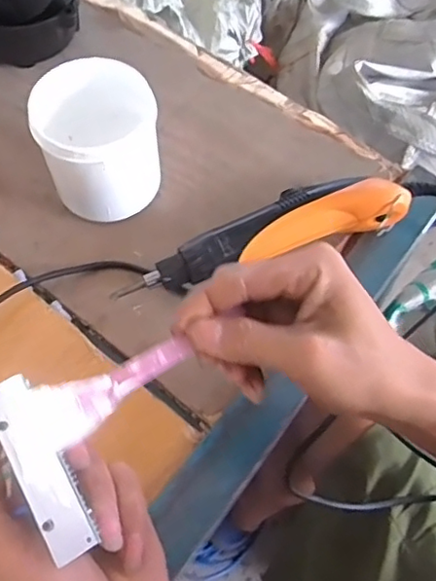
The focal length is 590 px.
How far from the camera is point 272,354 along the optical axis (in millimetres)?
297

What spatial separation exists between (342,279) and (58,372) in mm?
246

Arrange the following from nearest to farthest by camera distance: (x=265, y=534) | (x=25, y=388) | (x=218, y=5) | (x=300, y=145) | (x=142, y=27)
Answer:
(x=25, y=388), (x=300, y=145), (x=142, y=27), (x=218, y=5), (x=265, y=534)

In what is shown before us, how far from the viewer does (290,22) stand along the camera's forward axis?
58.40 inches

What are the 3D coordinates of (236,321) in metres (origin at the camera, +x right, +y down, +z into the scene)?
(0.010, 0.015, 0.302)

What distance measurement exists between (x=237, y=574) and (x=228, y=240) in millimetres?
836

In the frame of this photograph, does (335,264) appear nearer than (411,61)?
Yes

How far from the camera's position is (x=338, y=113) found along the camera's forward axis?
1.260 m

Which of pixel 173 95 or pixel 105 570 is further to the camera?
pixel 173 95

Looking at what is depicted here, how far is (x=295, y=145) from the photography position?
55.4 cm

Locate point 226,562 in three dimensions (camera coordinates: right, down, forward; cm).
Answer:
(1.5, 47.6, 110.1)

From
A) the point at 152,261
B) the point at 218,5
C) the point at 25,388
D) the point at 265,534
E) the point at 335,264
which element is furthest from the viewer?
the point at 265,534

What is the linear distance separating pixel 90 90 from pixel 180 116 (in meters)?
0.137

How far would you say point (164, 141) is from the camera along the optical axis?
1.833 feet

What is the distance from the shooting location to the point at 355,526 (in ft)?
1.834

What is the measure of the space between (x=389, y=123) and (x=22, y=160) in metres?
0.874

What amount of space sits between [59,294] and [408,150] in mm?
955

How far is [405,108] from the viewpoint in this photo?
3.896ft

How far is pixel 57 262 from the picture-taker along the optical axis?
0.503 m

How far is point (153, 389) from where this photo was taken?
1.523 feet

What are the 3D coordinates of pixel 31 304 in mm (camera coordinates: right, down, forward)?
(-149, 10, 480)

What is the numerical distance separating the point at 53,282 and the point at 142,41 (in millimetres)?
282

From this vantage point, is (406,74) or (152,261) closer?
(152,261)
